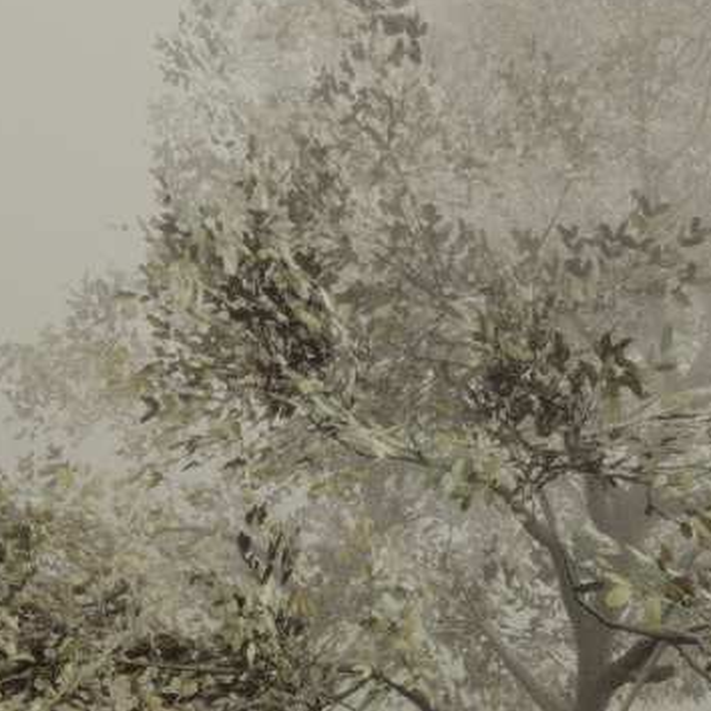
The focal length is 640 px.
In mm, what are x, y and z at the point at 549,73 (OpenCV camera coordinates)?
(1897, -2751, 5986)

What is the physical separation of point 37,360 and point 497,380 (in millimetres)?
10615

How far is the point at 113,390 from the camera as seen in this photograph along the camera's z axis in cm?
1279

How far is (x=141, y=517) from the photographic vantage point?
682cm

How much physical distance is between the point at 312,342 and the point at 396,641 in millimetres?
2588

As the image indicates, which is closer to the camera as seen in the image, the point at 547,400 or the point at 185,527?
the point at 547,400

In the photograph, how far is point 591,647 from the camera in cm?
642

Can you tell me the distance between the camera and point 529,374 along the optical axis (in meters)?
4.75

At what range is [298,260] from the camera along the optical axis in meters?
4.40

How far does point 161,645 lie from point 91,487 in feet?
5.04

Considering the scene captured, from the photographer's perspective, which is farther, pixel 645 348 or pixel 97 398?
pixel 97 398

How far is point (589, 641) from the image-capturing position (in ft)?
21.0

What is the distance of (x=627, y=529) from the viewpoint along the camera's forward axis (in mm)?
7014

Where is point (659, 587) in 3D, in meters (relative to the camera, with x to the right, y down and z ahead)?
(4.07, 3.06, 8.40)

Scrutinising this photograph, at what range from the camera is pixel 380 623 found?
5.08m

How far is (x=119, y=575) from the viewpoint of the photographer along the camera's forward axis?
558 centimetres

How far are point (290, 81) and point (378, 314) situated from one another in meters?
3.92

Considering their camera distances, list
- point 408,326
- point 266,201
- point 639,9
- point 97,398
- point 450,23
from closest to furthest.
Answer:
point 266,201 → point 408,326 → point 639,9 → point 450,23 → point 97,398

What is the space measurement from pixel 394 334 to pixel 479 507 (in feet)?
30.1

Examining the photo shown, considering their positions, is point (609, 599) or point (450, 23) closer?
point (609, 599)

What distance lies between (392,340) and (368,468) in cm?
516

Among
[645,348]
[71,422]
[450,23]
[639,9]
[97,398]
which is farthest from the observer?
[97,398]

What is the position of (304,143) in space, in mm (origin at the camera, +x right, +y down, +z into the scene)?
(-369, -1620, 4849)
